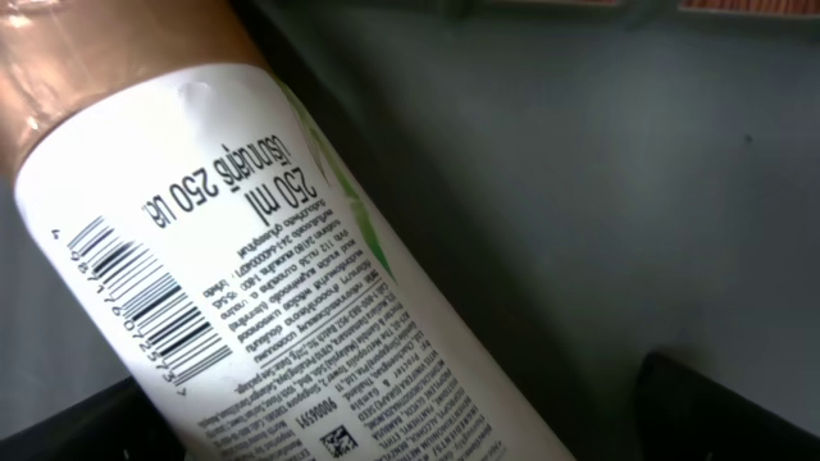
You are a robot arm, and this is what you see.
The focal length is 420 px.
Find the offset of the barcode at (163,314) from the fingertip point, expressed in the gripper frame. (in cm) Answer in JSON. Use signs: + is right and up and forward. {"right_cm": -4, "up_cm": 3, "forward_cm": -2}
